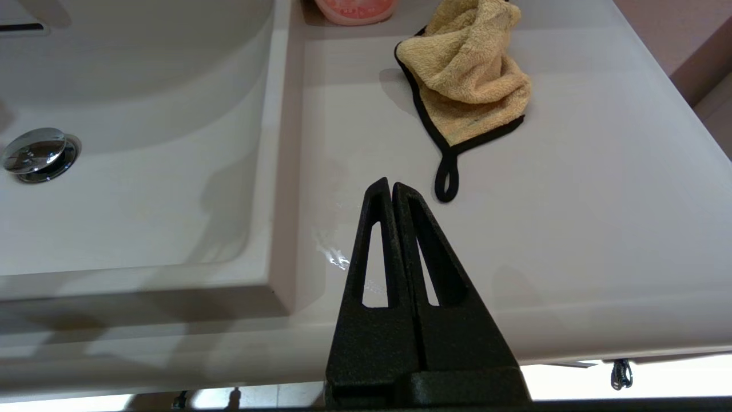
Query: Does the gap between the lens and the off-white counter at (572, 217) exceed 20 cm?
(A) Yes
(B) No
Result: A
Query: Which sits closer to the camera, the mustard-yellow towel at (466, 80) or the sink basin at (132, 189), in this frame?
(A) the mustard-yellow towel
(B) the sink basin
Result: A
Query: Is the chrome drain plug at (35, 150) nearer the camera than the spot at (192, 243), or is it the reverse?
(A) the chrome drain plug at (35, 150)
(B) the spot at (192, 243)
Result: B
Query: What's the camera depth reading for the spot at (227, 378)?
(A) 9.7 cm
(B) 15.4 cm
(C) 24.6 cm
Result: C
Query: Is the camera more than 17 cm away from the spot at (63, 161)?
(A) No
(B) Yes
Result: B
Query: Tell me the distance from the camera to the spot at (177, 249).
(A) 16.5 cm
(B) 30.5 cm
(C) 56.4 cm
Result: B
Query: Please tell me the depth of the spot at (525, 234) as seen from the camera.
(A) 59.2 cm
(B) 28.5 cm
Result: B
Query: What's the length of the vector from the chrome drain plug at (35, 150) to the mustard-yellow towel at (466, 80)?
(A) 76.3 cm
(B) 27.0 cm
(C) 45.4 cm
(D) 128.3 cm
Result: C
